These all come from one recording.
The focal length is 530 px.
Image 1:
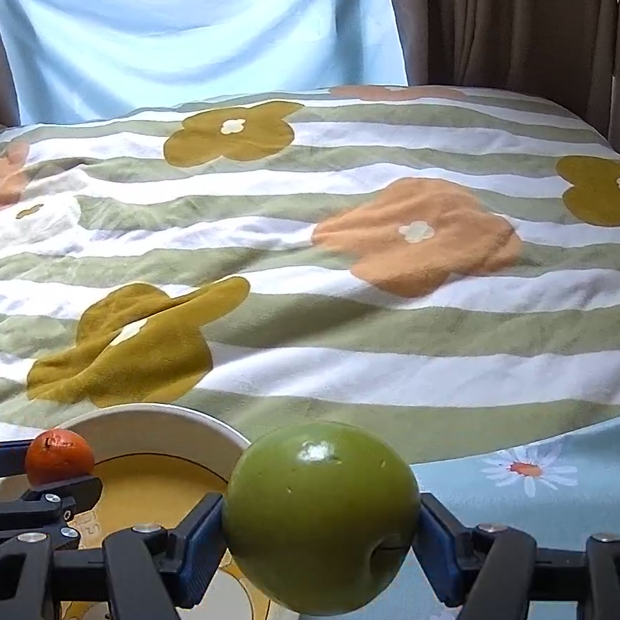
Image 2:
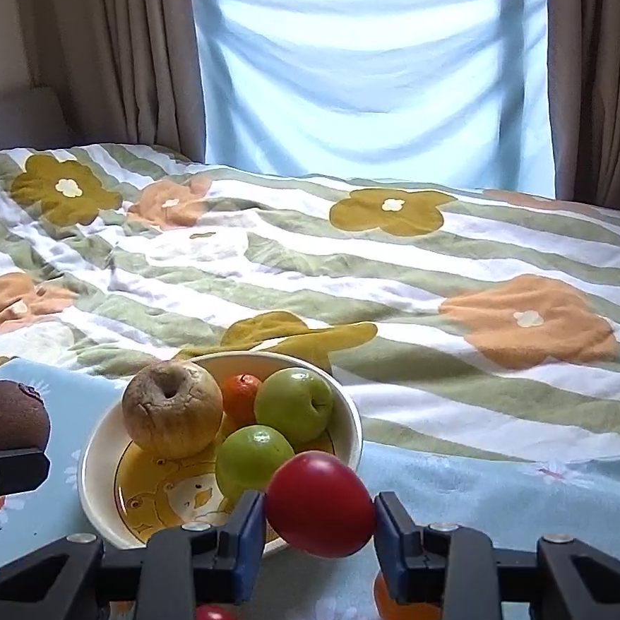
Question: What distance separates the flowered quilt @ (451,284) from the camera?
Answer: I'd estimate 89.3 cm.

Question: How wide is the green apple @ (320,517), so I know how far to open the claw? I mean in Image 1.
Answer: Somewhere near 4.7 cm.

